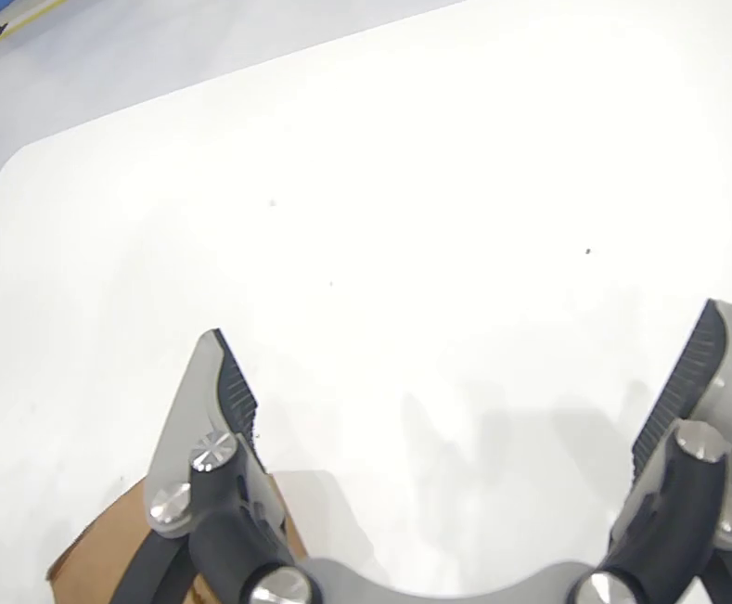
Query: depth check: pixel (x=21, y=390) vs pixel (x=599, y=83), which is farther
Result: pixel (x=21, y=390)
Query: Roughly how far is pixel (x=363, y=336) from pixel (x=267, y=104) in the actual scene?
Result: around 0.273 metres
Query: So how far away from us is pixel (x=363, y=336) in this picture?
Result: around 0.291 metres
Query: does the camera sit more than 0.7 metres from pixel (x=194, y=203)
Yes or no?
Result: no
Query: From where this photo was taken, how far away is pixel (x=296, y=206)?
Result: around 0.367 metres
Query: So which is further, pixel (x=639, y=96) or pixel (x=267, y=104)?
Result: pixel (x=267, y=104)
